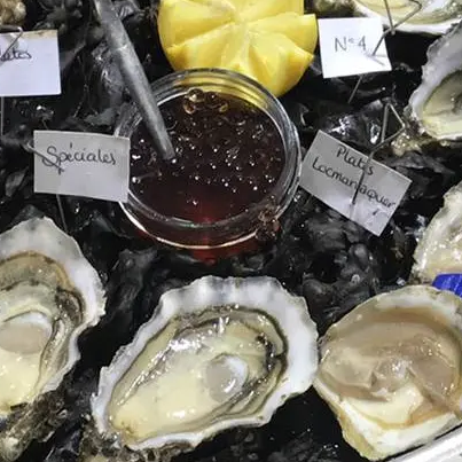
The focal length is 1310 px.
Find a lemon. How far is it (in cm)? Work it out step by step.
Pixel: (239, 22)
Edges: (162, 0), (316, 44)
Size in the image = sqrt((316 - 162)**2 + (44 - 0)**2) = 160 px
Actual size ~ 6.2 cm
Distance = focal length * actual size / size in the image = 1310 * 6.2 / 160 = 50.8 cm
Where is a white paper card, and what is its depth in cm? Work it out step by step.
Pixel: (342, 180)
Edges: (305, 153), (394, 210)
Size in the image = sqrt((394 - 305)**2 + (210 - 153)**2) = 106 px
Actual size ~ 3.8 cm
Distance = focal length * actual size / size in the image = 1310 * 3.8 / 106 = 47.0 cm
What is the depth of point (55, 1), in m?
0.519
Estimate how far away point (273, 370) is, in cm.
44.4
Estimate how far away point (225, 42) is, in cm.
50.0
